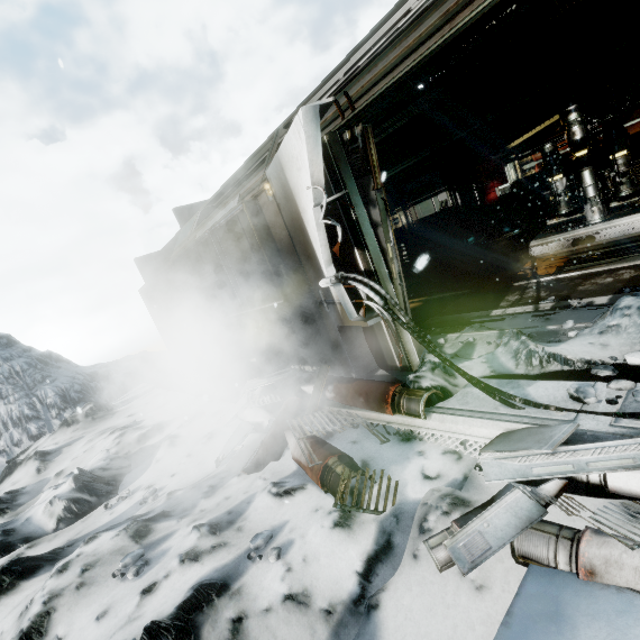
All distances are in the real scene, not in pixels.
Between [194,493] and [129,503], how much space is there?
148 centimetres

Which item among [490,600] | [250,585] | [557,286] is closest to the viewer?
[490,600]

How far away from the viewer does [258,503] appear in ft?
9.95

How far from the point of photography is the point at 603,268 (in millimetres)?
6351

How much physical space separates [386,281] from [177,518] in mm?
3113

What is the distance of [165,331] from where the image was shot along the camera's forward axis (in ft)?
34.0

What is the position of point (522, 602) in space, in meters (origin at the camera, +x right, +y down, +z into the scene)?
(0.94, 1.31, 1.65)

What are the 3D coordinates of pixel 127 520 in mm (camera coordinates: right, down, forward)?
(-1817, 1888, 3240)

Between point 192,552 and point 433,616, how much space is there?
5.54ft

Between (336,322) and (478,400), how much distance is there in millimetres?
1714

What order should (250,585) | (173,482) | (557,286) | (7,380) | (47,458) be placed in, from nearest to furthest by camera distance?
1. (250,585)
2. (173,482)
3. (557,286)
4. (47,458)
5. (7,380)

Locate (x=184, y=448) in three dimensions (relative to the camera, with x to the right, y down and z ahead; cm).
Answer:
(-211, 200, 542)

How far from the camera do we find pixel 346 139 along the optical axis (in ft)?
12.5

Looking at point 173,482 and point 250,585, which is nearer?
point 250,585

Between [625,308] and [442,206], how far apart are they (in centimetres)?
928

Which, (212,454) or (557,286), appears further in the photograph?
(557,286)

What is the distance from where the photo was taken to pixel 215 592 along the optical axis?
2236mm

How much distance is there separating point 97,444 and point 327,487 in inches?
253

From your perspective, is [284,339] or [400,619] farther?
[284,339]

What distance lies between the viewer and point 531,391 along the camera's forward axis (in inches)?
115

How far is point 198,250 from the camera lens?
6622 millimetres

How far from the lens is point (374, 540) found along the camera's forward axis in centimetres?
244

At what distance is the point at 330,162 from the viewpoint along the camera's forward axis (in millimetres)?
3793
